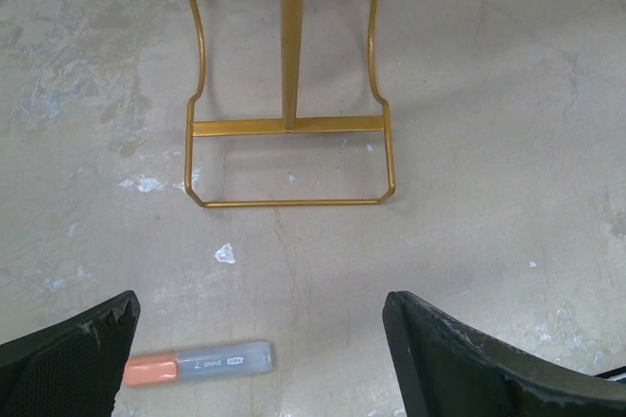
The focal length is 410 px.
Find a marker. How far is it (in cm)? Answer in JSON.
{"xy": [235, 359], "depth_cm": 31.4}
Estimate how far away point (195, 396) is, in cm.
32.5
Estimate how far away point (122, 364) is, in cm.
13.4
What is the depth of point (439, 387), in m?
0.111
